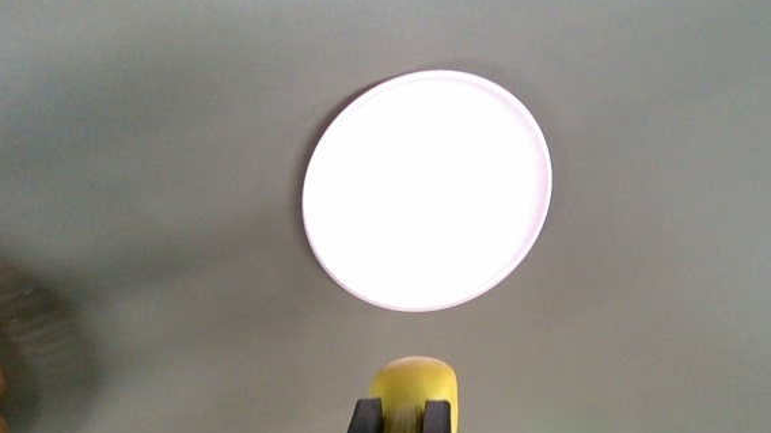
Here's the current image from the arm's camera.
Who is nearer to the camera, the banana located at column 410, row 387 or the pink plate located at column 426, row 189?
The banana

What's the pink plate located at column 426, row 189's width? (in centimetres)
19.7 cm

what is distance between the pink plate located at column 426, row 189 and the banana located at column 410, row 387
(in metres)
0.264 m

